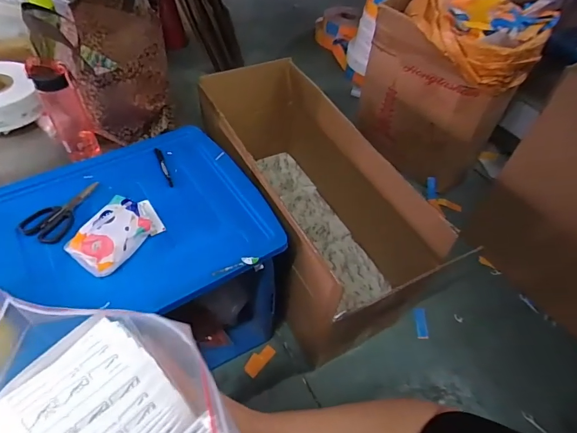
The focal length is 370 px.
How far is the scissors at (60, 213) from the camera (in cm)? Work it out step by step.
Edge pixels: (17, 227), (98, 185)
True size across the line of sight: about 18.2 cm
Size in the image = sqrt((98 - 17)^2 + (227 - 185)^2) = 91 px
Distance from the camera = focal length * true size / size in the image = 370 * 18.2 / 91 = 74.0 cm
